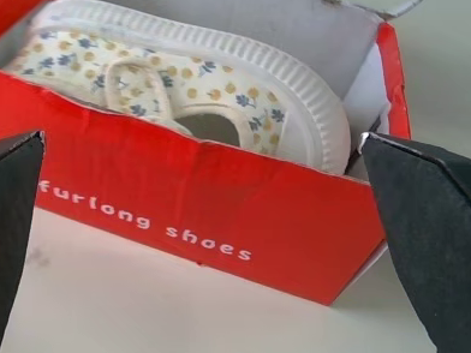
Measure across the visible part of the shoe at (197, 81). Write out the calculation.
Physical size: about 16.0 cm
Opposite edges: (29, 37), (346, 120)
Size in the image = sqrt((346 - 29)^2 + (120 - 37)^2) = 328 px
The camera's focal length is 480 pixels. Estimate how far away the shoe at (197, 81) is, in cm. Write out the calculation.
Distance from the camera = focal length * physical size / size in the image = 480 * 16.0 / 328 = 23.4 cm
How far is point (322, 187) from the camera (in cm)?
16.7
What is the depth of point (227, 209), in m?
0.19
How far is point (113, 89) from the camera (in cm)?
21.0
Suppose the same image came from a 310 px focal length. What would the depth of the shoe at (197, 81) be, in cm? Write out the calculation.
Distance from the camera = focal length * physical size / size in the image = 310 * 16.0 / 328 = 15.1 cm
